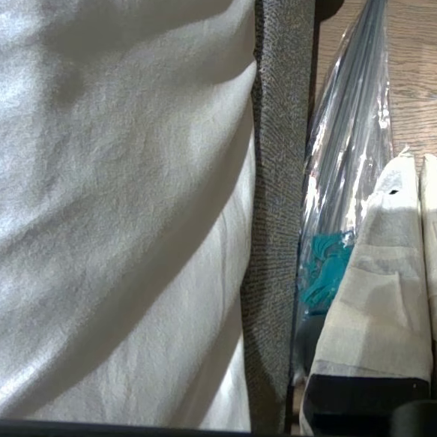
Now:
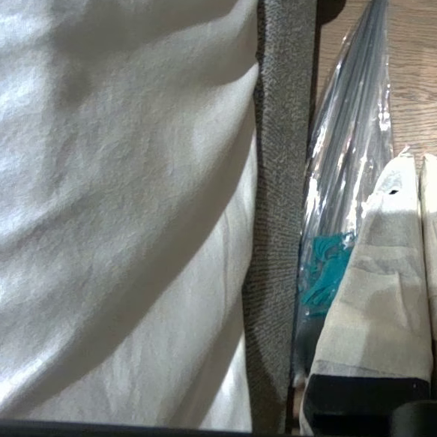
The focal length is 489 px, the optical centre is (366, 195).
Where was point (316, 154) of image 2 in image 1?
[315, 151]
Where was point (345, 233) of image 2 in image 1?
[344, 231]
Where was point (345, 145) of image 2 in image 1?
[345, 143]
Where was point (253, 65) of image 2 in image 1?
[251, 63]
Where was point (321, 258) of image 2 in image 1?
[321, 257]
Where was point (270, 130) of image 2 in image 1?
[268, 129]
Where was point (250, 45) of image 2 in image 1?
[248, 42]
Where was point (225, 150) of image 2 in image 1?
[223, 149]
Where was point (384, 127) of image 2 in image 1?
[383, 124]
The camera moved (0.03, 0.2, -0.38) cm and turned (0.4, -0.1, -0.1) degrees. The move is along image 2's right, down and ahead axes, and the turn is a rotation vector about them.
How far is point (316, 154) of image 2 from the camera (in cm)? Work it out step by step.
Match in image 1: (315, 151)
Lens distortion: small
Corrected for the turn = (315, 151) rotated by (-0.4, 0.1, 0.1) degrees = (316, 154)
Parallax in x = 316 - 316 = 0 px, too small to triangulate
Estimated depth ~ 63.4 cm
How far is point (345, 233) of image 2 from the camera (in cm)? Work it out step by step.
Match in image 1: (344, 231)
Lens distortion: small
Corrected for the turn = (344, 231) rotated by (-0.4, 0.1, 0.1) degrees = (345, 234)
Parallax in y = 234 - 233 = 1 px, too small to triangulate
Estimated depth ~ 59.1 cm
